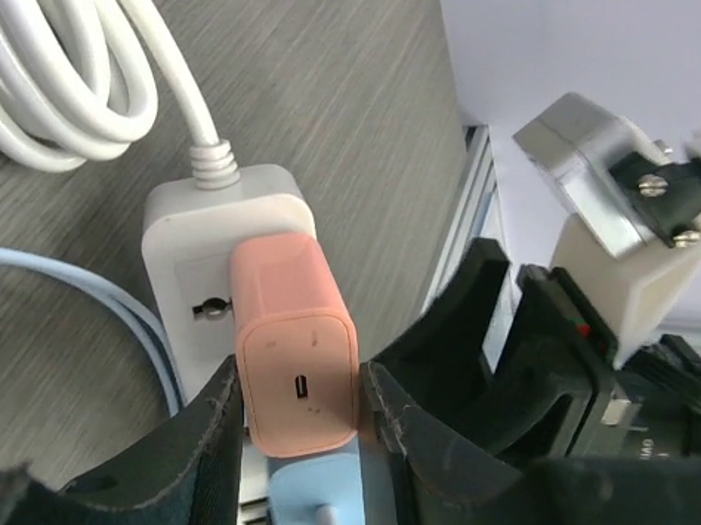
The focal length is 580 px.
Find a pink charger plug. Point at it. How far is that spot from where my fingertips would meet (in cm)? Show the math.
Where the fingertips would meet: at (306, 369), depth ~ 14.9 cm
Pink charger plug: at (296, 334), depth ~ 12.6 cm
Ahead = object depth - fingertip depth = 12.6 - 14.9 = -2.3 cm
Right of the fingertips ~ -0.2 cm
Down from the fingertips ~ -1.0 cm
Straight-line distance = sqrt(ahead**2 + right**2 + down**2) = sqrt((-2.3)**2 + (-0.2)**2 + (-1.0)**2) = 2.5 cm
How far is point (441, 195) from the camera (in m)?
0.473
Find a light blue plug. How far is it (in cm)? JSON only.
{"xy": [309, 482], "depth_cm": 15.4}
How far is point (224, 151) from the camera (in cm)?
16.1
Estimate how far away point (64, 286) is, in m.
0.168
